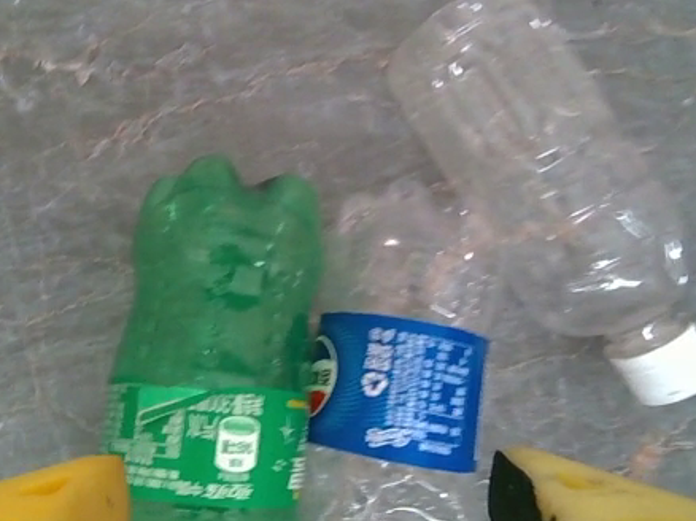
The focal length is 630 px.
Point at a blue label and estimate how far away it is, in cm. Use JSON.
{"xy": [401, 394], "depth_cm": 17.8}
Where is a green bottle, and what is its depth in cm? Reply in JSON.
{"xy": [213, 394], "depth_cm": 16.4}
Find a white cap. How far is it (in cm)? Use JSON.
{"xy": [666, 366], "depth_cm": 21.7}
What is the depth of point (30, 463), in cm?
20.4
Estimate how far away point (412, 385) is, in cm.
17.9
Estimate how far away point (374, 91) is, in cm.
27.1
